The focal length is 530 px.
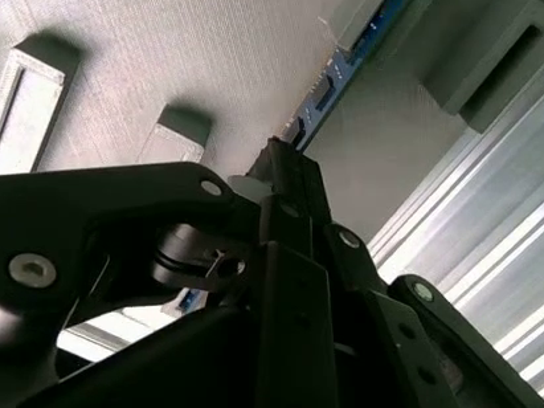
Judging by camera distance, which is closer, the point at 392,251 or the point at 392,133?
the point at 392,133

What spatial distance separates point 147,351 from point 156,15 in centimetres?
11.4

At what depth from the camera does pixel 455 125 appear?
177mm

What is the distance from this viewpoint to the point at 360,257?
0.13 meters

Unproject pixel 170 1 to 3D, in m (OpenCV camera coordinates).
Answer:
(-0.030, -0.060, 0.155)

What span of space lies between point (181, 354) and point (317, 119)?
9.9 cm

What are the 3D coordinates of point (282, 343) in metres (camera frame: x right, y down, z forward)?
(0.002, 0.021, 0.079)

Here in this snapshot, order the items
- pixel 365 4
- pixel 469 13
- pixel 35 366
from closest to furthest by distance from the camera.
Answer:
pixel 35 366 → pixel 365 4 → pixel 469 13

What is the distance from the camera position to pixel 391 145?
18.0 cm

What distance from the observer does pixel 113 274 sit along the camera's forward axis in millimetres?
105

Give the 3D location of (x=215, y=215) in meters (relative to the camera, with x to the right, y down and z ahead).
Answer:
(-0.012, 0.002, 0.112)

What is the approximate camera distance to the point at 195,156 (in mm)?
167

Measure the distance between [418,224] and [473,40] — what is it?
0.07 meters

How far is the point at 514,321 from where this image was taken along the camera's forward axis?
0.23 metres

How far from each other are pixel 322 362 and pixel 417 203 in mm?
128

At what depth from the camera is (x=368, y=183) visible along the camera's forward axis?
188 mm

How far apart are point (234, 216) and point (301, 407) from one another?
0.06 metres

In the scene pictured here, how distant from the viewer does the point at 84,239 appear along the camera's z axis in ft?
0.28

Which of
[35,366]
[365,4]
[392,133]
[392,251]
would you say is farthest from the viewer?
[392,251]

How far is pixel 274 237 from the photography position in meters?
0.11

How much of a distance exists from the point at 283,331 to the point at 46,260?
0.123 ft

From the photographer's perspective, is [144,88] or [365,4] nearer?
[365,4]
